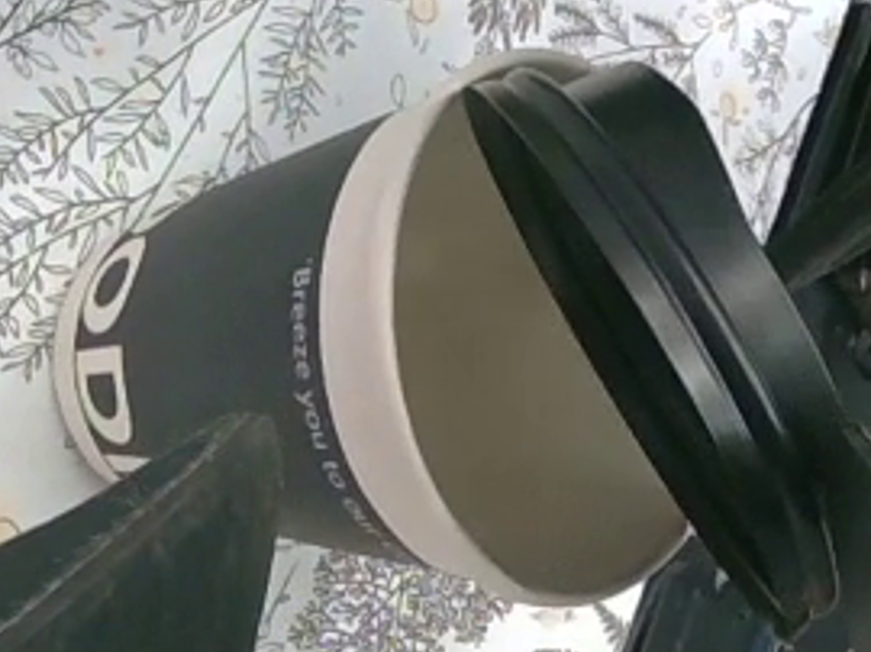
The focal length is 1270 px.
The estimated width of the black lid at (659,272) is 0.02m.
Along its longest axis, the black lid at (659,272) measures 0.07m.
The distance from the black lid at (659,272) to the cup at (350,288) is 0.05m.
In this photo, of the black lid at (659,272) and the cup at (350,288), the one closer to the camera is the black lid.
